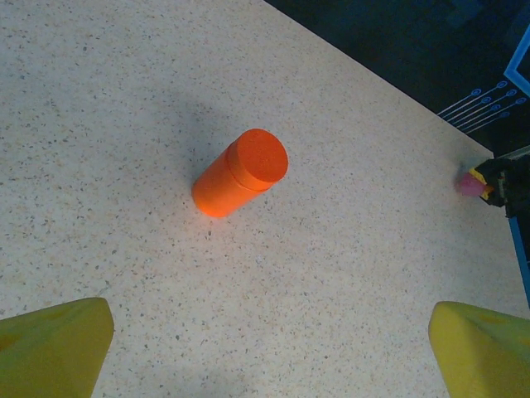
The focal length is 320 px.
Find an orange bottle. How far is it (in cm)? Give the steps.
Location: (254, 162)
Opposite edges: (221, 154), (256, 195)
Apparent span = √((256 − 221)² + (195 − 154)²) = 54 px
True span ≈ 4.7 cm
Distance from the camera = focal length × true span / apparent span = 320 × 4.7 / 54 = 27.9 cm
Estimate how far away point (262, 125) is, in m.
0.432
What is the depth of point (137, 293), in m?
0.288
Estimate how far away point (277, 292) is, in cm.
36.4
